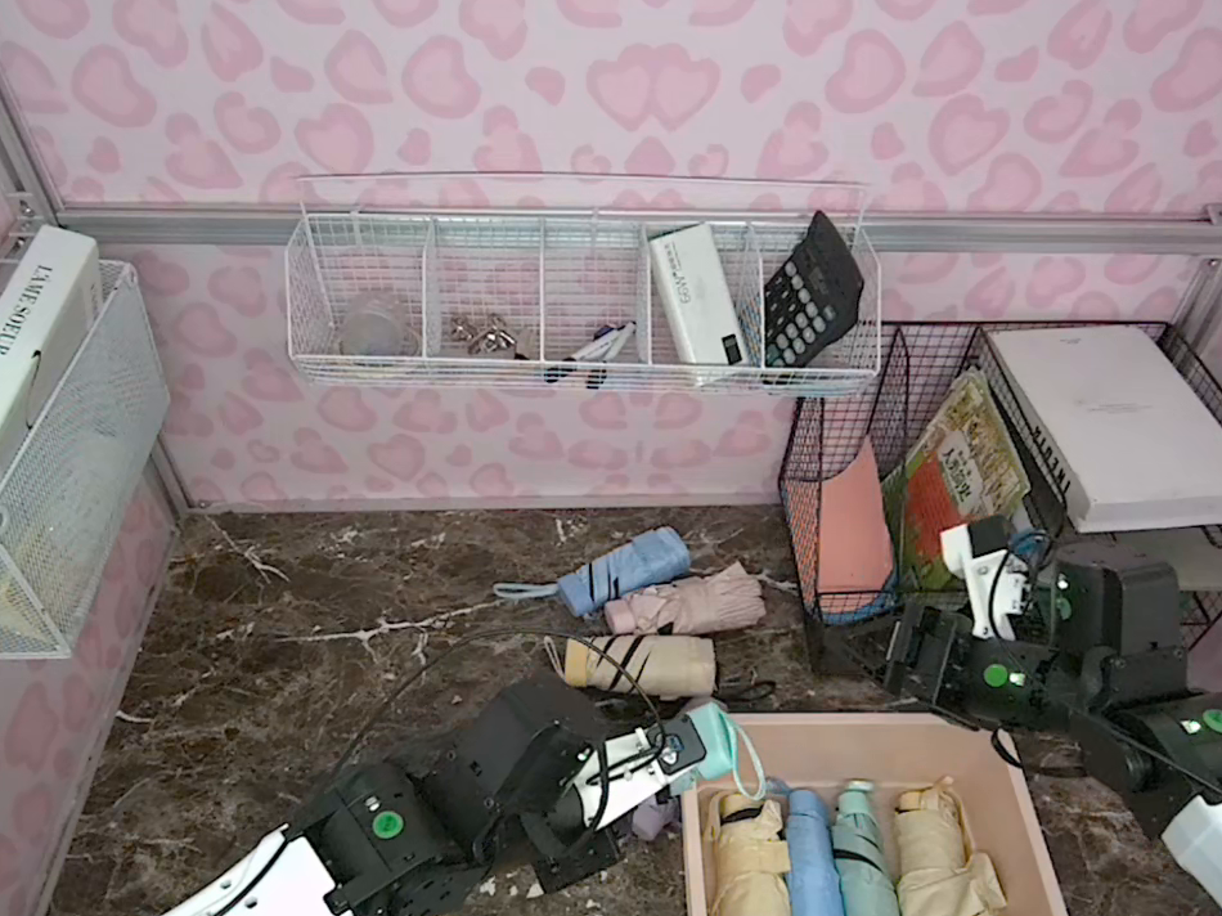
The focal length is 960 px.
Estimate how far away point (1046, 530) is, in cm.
92.2
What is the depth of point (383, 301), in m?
0.990
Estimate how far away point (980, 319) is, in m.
1.077
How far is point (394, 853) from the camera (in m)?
0.483
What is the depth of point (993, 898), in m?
0.823
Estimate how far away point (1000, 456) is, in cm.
98.2
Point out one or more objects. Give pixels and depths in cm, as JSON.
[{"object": "black calculator", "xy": [809, 300], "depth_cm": 93.4}, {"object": "pink folder", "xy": [859, 540], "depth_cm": 114.3}, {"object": "white paper stack", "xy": [1128, 440], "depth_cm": 95.2}, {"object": "small white box", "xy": [695, 278], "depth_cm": 92.9}]
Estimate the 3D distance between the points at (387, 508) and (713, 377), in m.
0.501
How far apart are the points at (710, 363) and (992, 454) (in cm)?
31.3
